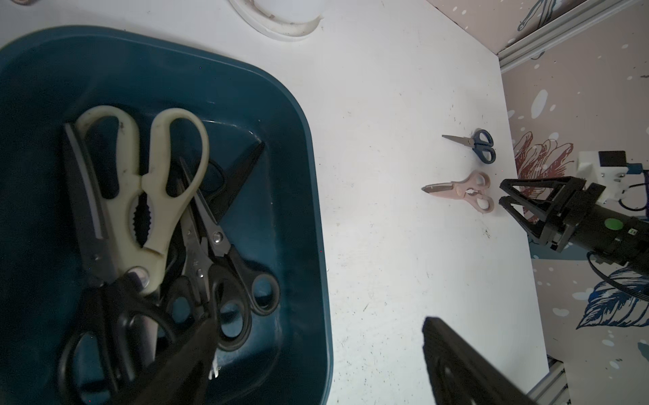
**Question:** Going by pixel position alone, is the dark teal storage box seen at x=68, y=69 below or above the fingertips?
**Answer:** Above.

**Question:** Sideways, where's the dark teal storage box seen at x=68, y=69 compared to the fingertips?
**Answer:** Left by 139 mm.

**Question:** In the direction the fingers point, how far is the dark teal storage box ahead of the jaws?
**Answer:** About 79 mm.

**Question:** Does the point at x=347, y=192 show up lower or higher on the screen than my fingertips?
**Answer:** Higher.

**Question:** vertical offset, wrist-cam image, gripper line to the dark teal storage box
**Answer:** Up by 91 mm.

